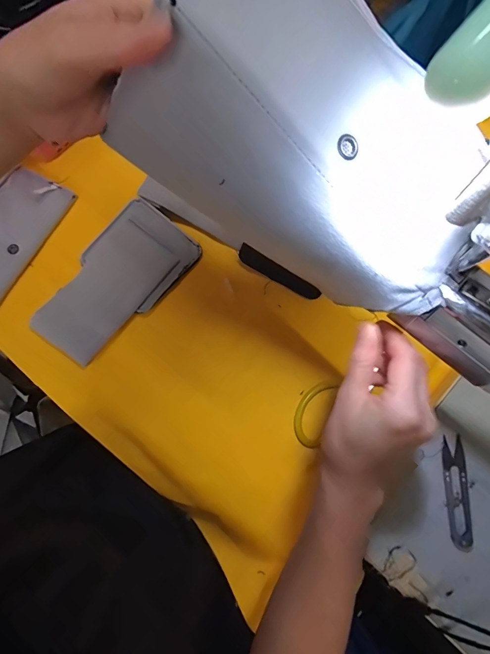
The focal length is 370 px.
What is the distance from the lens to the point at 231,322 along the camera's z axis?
508 mm

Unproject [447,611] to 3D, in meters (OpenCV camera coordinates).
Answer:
(0.192, 0.269, 0.348)

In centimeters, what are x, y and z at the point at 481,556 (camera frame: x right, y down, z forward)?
(23.6, 22.9, 36.7)

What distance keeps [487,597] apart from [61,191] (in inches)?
27.40

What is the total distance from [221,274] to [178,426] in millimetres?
215

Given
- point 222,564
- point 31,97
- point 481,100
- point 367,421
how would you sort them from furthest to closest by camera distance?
point 222,564 → point 367,421 → point 31,97 → point 481,100

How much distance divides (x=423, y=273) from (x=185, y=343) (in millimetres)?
342

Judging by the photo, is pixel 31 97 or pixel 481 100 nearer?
pixel 481 100

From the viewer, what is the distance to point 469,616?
34.5 centimetres

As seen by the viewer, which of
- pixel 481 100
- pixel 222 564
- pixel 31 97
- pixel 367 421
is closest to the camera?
pixel 481 100

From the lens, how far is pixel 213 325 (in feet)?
1.669

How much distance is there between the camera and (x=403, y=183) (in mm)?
224

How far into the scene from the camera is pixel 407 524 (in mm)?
374

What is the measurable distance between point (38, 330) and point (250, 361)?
276 mm

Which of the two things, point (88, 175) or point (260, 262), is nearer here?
point (260, 262)

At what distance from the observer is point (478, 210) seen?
16.5 centimetres

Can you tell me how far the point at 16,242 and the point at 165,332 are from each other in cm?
24.1

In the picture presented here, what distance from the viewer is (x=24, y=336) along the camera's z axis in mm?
495

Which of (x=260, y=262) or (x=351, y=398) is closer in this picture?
(x=351, y=398)

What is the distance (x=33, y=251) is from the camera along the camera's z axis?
51.6cm

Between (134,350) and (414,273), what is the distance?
0.376 meters

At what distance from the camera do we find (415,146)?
22.4cm

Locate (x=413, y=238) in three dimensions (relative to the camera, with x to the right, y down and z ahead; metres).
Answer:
(0.105, -0.055, 0.230)
